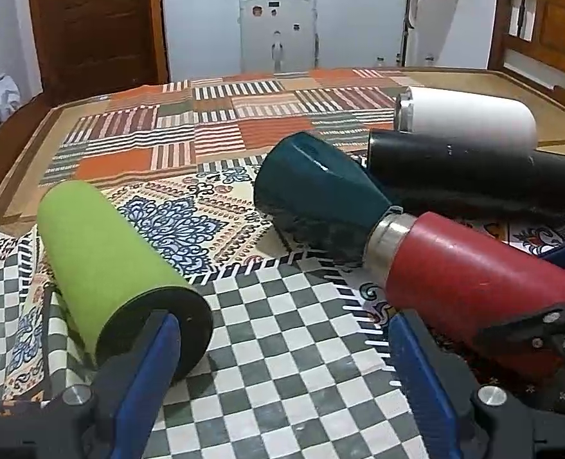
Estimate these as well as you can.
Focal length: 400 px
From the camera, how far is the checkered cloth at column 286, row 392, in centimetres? About 19.1 centimetres.
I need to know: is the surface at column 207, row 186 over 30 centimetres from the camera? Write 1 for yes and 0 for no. 1
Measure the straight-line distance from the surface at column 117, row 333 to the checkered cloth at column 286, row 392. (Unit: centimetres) About 8.9 centimetres.
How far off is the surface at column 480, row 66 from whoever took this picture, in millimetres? About 1702 millimetres.
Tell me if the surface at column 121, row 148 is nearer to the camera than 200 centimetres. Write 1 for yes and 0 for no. 1
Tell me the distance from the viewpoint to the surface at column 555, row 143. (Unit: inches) About 36.4 inches.
